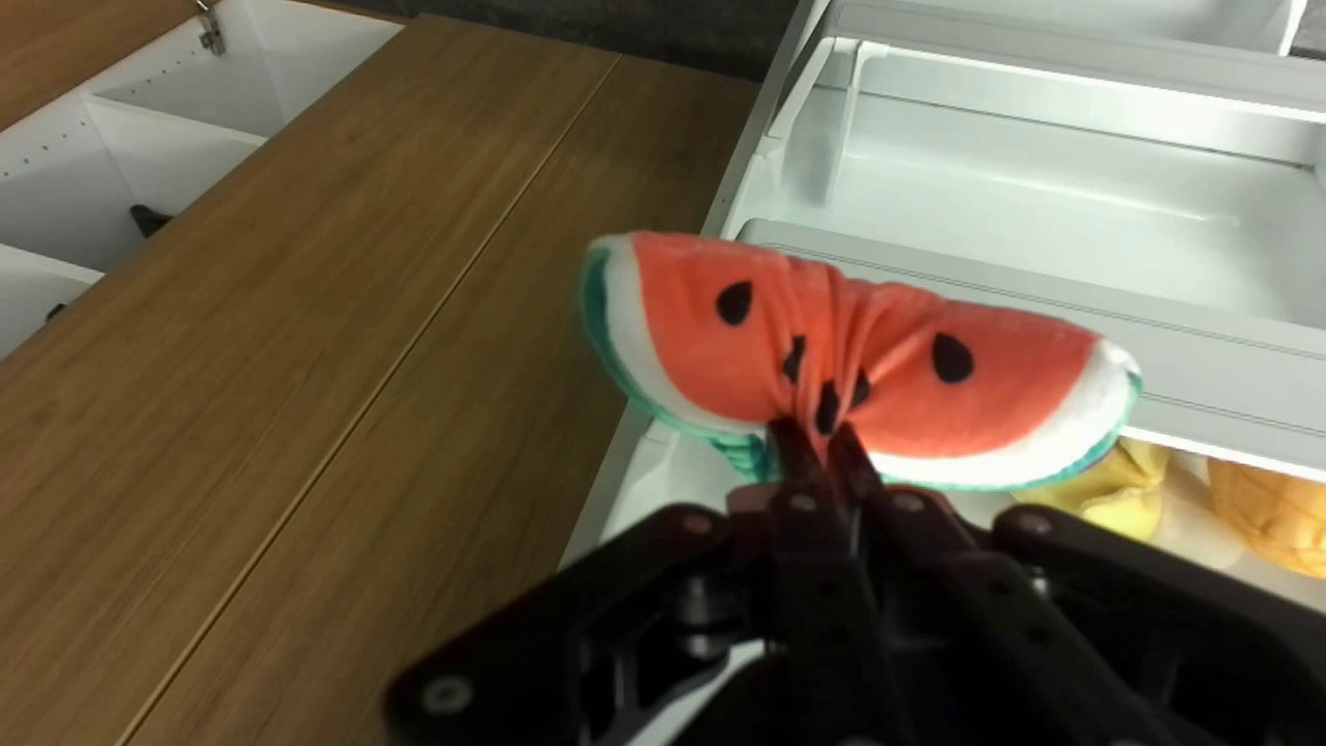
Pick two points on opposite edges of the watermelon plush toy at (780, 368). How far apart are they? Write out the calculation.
Physical span ≈ 11.5 cm
Edge pixels: (583, 321), (1110, 448)
Apparent span = √((1110 - 583)² + (448 - 321)²) = 542 px
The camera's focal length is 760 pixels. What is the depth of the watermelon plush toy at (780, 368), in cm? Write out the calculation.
Depth = focal length × physical span / apparent span = 760 × 11.5 / 542 = 16.1 cm
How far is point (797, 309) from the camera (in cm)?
16.6
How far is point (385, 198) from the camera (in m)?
0.907
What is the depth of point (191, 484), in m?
0.636
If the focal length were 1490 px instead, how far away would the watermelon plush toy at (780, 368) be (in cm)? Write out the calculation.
Depth = focal length × physical span / apparent span = 1490 × 11.5 / 542 = 31.6 cm
